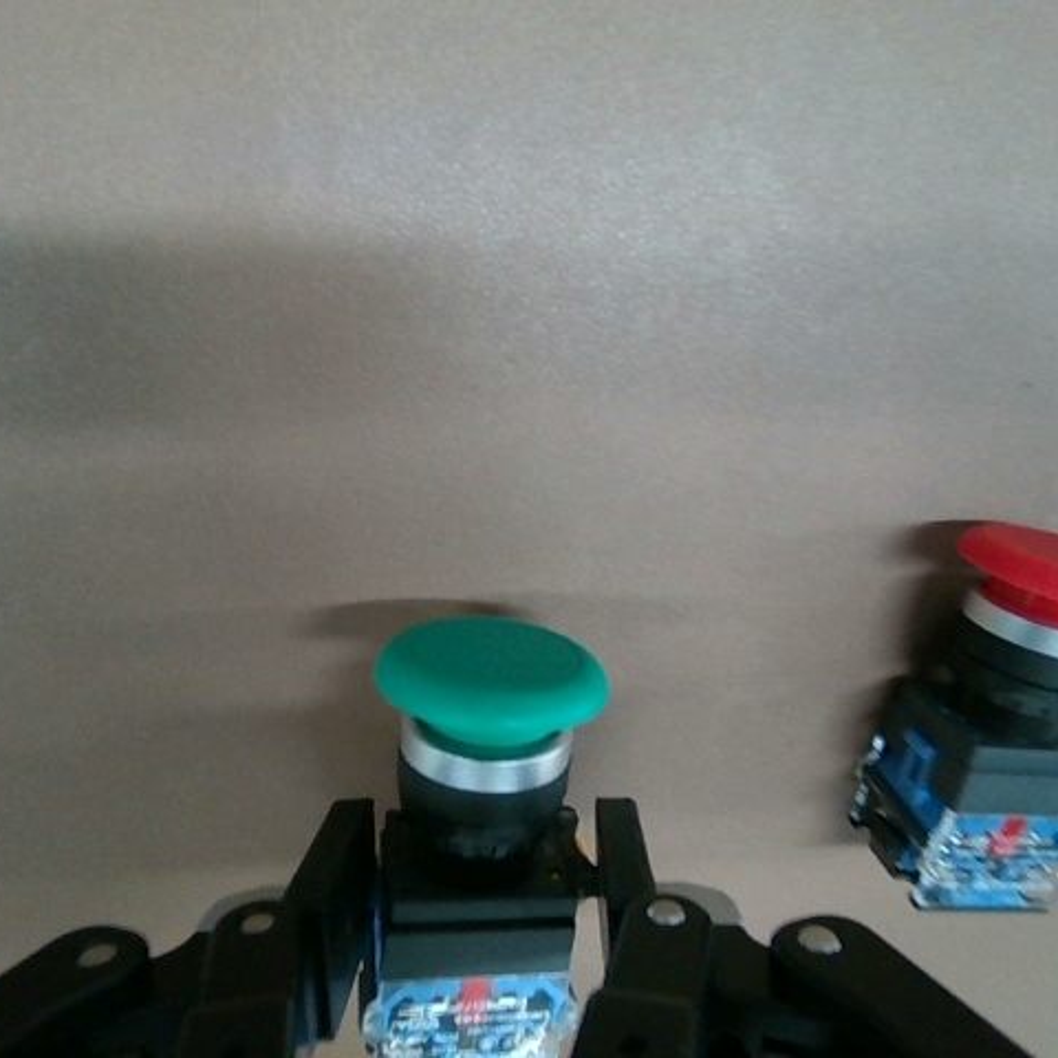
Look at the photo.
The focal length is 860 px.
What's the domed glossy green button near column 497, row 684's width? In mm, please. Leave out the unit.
35
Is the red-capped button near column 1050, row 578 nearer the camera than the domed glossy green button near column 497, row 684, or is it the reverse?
domed glossy green button
